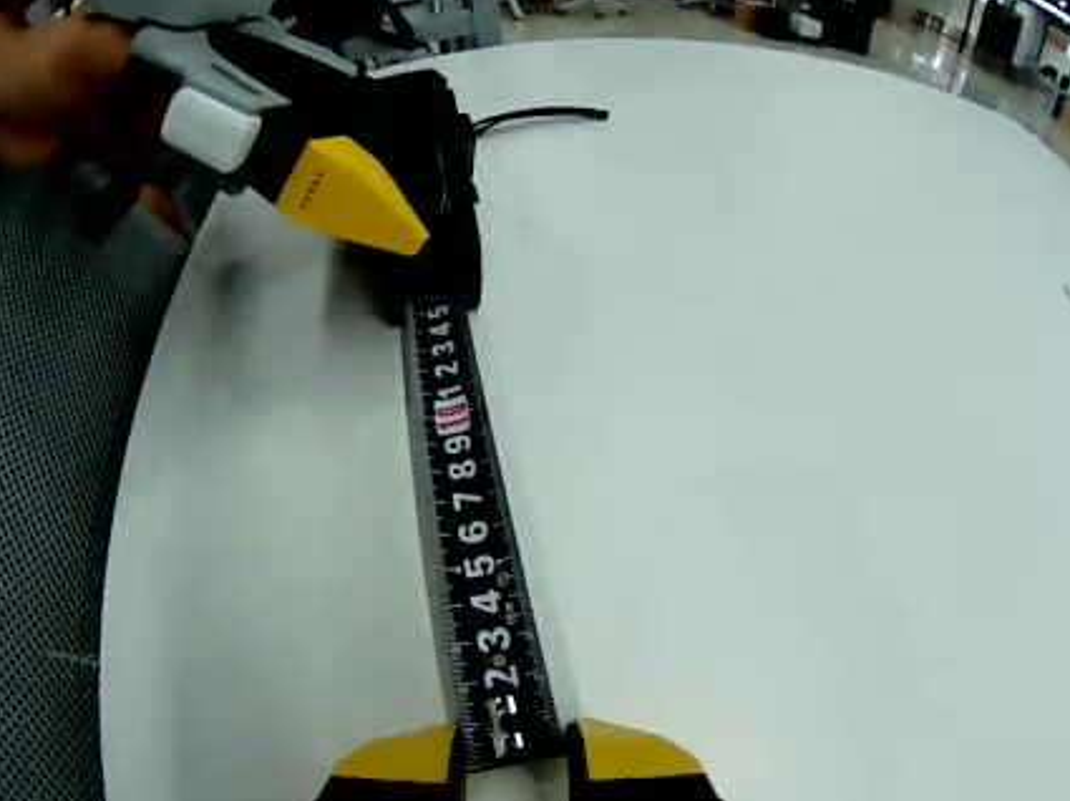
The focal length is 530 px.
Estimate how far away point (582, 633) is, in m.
0.139
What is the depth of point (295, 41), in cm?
16.5
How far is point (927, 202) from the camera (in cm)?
25.3
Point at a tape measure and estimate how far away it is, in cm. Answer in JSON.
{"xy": [489, 646], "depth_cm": 12.2}
